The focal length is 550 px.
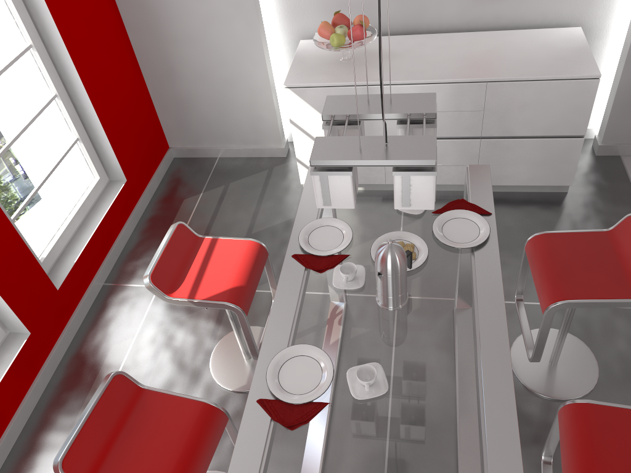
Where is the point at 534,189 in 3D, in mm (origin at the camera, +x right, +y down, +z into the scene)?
(1471, -316, 3669)

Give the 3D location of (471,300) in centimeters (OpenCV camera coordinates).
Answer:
(53, 22, 186)

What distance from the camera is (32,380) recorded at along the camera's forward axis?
294cm

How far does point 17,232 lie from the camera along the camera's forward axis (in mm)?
2809

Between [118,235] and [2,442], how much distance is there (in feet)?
4.81

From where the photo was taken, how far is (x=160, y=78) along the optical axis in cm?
400

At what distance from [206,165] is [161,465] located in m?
2.87

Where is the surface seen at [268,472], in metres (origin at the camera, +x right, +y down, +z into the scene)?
(-0.13, 0.66, 1.52)

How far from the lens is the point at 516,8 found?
3.47 metres

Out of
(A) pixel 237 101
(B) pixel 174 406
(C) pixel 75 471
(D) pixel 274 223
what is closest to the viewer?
(C) pixel 75 471

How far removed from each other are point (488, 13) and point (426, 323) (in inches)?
100

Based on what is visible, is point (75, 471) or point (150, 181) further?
point (150, 181)

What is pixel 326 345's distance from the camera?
70.9 inches

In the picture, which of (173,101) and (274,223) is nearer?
(274,223)

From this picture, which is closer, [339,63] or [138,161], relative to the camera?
[339,63]

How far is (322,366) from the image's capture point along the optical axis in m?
1.74

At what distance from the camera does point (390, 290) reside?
1.80 meters

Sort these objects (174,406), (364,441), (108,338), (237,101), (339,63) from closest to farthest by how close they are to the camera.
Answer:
(364,441), (174,406), (108,338), (339,63), (237,101)

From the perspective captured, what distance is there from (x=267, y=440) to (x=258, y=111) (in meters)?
2.93

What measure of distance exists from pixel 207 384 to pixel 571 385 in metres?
1.84

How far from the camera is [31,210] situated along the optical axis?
10.1ft

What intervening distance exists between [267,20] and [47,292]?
7.46 feet

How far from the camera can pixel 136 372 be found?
9.91ft
